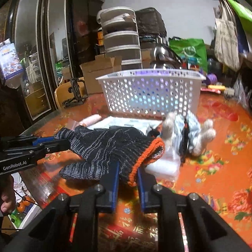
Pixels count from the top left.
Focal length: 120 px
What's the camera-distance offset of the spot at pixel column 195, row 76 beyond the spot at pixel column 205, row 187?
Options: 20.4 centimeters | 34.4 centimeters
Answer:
20.4 centimeters
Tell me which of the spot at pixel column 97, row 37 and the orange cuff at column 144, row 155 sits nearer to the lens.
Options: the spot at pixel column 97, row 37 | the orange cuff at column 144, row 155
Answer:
the orange cuff at column 144, row 155
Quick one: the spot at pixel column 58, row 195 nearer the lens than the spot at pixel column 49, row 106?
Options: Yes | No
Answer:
Yes
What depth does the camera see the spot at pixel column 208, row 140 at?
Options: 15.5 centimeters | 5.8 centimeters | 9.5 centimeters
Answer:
15.5 centimeters
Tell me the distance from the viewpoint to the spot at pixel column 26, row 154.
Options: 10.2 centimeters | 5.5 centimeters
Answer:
10.2 centimeters
